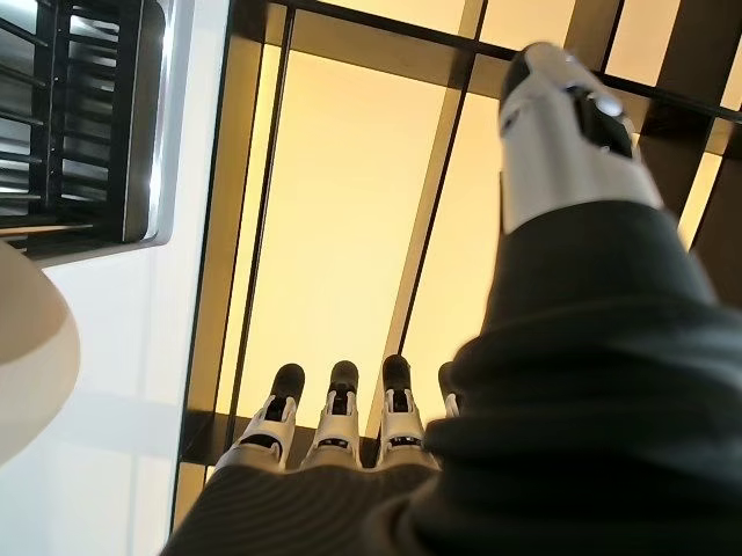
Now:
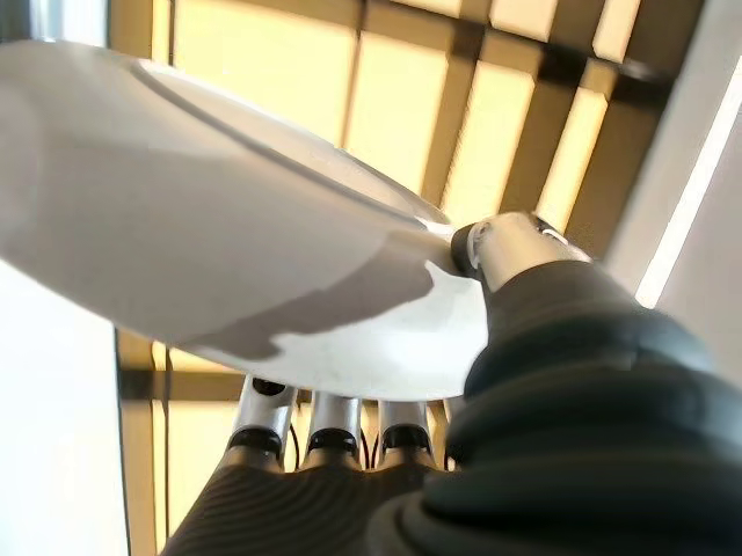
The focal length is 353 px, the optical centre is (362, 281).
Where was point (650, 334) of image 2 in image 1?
moved
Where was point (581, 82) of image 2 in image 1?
[708, 135]
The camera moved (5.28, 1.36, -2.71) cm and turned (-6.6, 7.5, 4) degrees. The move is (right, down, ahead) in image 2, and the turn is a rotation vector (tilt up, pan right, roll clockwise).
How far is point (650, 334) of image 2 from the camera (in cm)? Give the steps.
In image 1: it moved, so can't triangulate
Depth ≈ 4.7 cm
